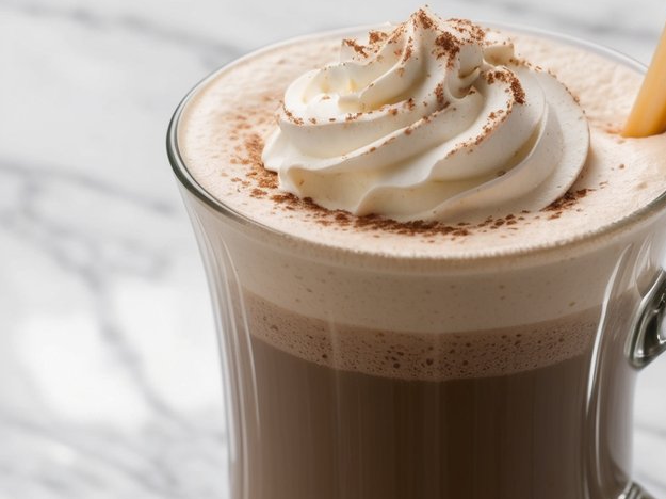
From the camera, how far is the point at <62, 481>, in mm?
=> Close to 486 mm.
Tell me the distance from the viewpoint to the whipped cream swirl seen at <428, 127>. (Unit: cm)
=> Roughly 38.3 cm.
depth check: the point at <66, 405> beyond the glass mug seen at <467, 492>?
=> yes
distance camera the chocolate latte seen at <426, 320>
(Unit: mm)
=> It's 374 mm away.
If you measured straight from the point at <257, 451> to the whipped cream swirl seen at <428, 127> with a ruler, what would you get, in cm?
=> About 6.8 cm.
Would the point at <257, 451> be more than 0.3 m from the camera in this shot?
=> yes
